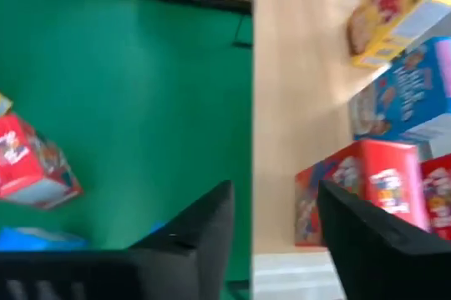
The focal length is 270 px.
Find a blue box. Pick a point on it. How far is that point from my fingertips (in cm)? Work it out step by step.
Where the fingertips would meet: pixel (281, 196), depth: about 10.9 cm
Blue box: pixel (422, 100), depth: about 23.5 cm
Forward = object depth - fingertip depth = 23.5 - 10.9 = 12.6 cm
Right of the fingertips: about 13.5 cm
Down from the fingertips: about -6.2 cm
Distance = sqrt(forward^2 + right^2 + down^2) = sqrt(12.6^2 + 13.5^2 + (-6.2)^2) = 19.5 cm
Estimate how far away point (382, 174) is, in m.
0.170
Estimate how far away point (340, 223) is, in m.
0.085
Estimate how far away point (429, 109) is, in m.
0.227
